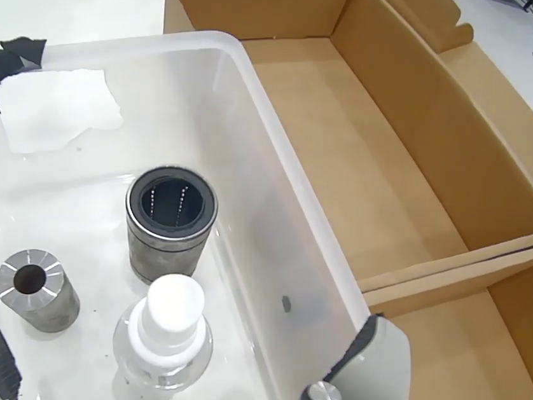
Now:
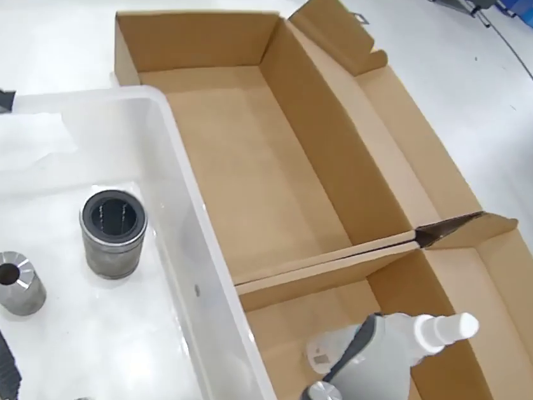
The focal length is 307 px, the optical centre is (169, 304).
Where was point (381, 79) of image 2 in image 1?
[468, 58]
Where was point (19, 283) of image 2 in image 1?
[45, 291]
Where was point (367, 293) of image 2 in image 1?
[489, 309]
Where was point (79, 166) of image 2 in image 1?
[123, 147]
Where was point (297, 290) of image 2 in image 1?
[411, 305]
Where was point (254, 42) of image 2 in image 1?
[326, 9]
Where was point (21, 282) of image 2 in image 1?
[48, 290]
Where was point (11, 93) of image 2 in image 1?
[41, 42]
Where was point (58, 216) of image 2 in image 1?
[97, 210]
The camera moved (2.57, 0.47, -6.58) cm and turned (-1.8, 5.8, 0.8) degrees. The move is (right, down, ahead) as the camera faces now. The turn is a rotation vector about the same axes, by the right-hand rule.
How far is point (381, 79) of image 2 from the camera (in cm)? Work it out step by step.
In image 1: (468, 58)
Lens distortion: too large to triangulate
Depth by eye ≈ 45.6 cm
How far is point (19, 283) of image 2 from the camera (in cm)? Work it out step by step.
In image 1: (45, 291)
Lens distortion: small
Corrected for the turn = (45, 291) rotated by (1.8, -5.8, -0.8) degrees = (7, 282)
Parallax in x = 7 − 19 = -12 px
Pixels from centre = 7 − 169 = -162 px
Depth = (focal length × move right − pixels from centre × move ahead) / parallax = (307 × 2.57 − (-162) × (-6.58)) / (-12) = (788.99 − 1065.96) / (-12) = -276.97 / (-12) = 23.1 cm
